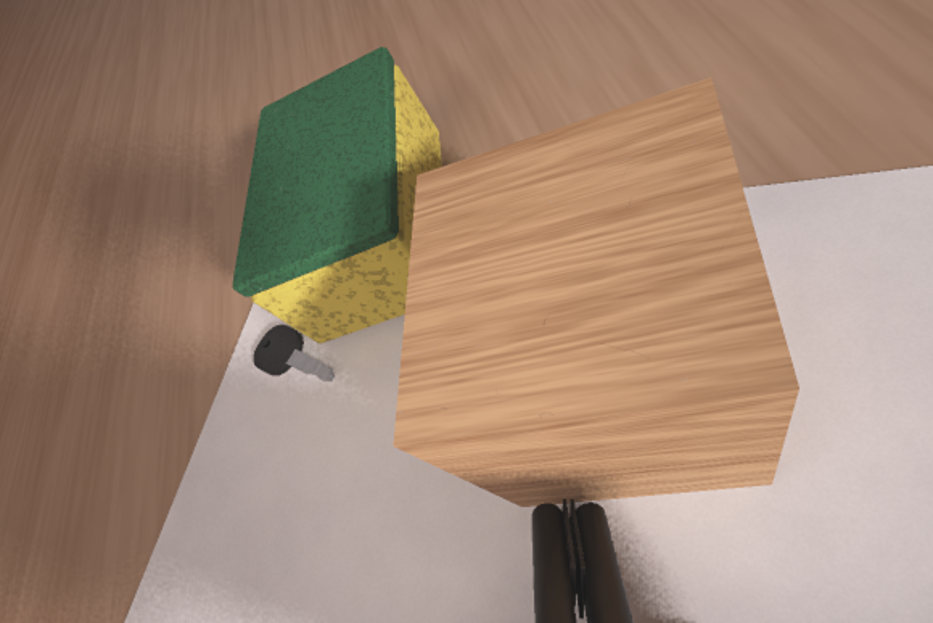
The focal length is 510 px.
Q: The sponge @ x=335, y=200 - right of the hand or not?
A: no
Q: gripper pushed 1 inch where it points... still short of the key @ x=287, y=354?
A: yes
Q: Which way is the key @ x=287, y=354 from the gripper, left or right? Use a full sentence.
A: Relative to the end effector, the key @ x=287, y=354 falls on the left.
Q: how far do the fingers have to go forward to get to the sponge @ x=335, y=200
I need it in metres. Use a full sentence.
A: Looking down the gripper's axis, the fingertips are behind the sponge @ x=335, y=200 by 0.057 metres.
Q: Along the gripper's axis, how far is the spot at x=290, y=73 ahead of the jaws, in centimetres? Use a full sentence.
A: For the fingertips to be even with the spot at x=290, y=73, the arm must advance 22.2 centimetres.
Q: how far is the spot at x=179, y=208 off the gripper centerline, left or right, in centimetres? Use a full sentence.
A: With respect to the gripper tips, the lateral displacement of the spot at x=179, y=208 is 19.2 centimetres to the left.
